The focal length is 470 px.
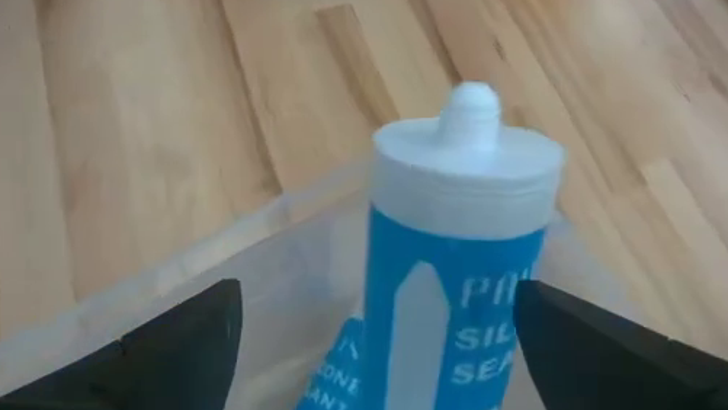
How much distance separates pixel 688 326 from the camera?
28.6cm

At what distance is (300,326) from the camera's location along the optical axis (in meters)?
0.272

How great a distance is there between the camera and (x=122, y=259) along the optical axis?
0.922ft

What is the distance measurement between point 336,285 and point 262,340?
0.054 meters

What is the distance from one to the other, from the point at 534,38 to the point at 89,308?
0.357m

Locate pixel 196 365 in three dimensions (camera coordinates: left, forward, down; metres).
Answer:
(0.028, 0.076, 0.027)

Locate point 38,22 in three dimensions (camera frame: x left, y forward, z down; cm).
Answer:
(24.7, 34.5, -13.9)

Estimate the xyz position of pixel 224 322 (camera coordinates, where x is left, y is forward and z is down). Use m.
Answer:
(0.027, 0.088, 0.022)

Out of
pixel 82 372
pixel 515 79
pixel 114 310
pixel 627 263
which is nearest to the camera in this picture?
pixel 82 372

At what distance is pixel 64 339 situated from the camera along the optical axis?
262mm

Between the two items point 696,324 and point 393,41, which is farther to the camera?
point 393,41

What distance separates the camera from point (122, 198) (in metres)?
0.296

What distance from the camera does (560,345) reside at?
0.090m

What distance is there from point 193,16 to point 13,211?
0.615 feet

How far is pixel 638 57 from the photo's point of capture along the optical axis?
35.9cm

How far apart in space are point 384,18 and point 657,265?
0.252 m

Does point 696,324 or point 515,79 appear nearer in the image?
point 696,324

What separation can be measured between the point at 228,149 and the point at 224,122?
2.1 cm

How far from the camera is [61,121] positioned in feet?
1.032

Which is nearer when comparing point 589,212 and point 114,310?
point 114,310

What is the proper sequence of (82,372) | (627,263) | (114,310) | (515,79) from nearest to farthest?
(82,372) → (114,310) → (627,263) → (515,79)

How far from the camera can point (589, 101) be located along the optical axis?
0.342 meters

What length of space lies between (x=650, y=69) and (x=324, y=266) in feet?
0.913
